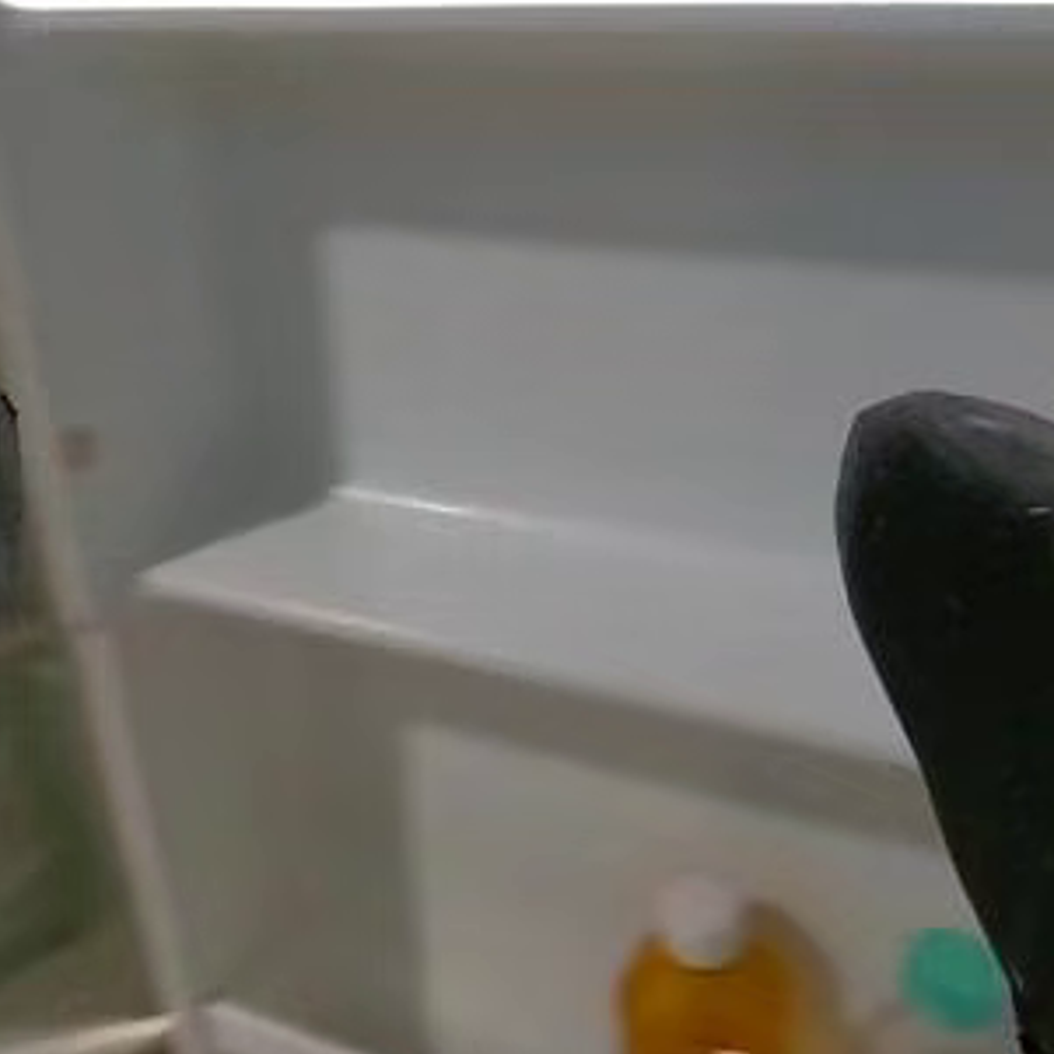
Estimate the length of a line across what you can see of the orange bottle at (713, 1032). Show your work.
Actual span ≈ 6.4 cm
Opposite edges: (625, 1032), (803, 1032)
Span in pixels = 803 − 625 = 178 px
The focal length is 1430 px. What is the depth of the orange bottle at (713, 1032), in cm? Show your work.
Distance from the camera = focal length × actual span / span in pixels = 1430 × 6.4 / 178 = 51.4 cm
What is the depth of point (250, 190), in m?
0.49
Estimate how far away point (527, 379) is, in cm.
47.4
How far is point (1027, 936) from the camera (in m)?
0.08
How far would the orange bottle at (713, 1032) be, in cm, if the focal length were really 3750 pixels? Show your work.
Distance from the camera = focal length × actual span / span in pixels = 3750 × 6.4 / 178 = 134.8 cm
